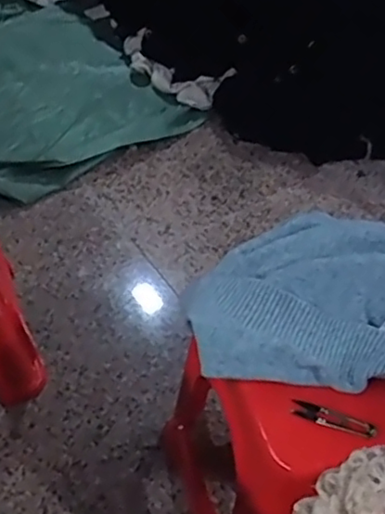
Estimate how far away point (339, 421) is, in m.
0.754
